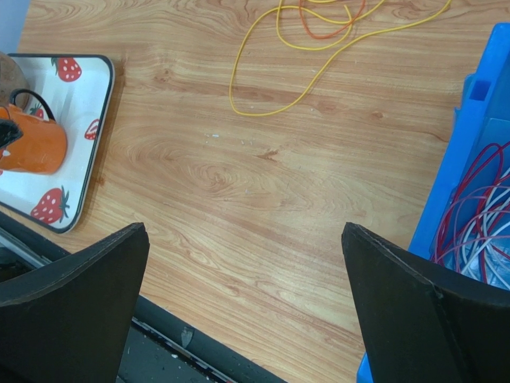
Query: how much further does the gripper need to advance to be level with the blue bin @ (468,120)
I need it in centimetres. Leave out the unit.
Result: 5.9
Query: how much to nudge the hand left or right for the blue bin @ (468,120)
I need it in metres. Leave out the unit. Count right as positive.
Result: +0.117
